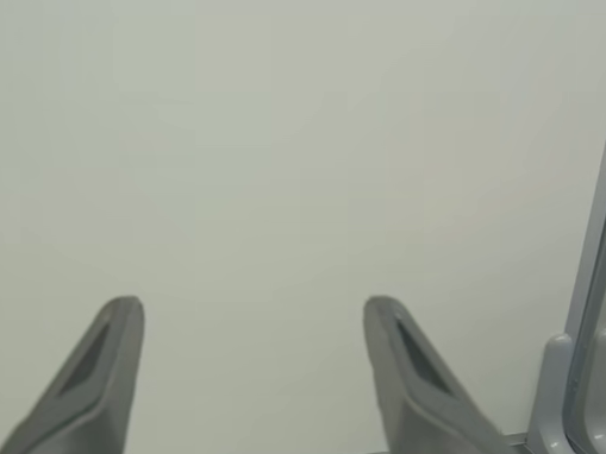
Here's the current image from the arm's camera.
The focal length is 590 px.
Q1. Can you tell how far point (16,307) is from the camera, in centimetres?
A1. 61.7 cm, roughly.

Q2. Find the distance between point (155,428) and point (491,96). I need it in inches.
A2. That's roughly 22.3 in.

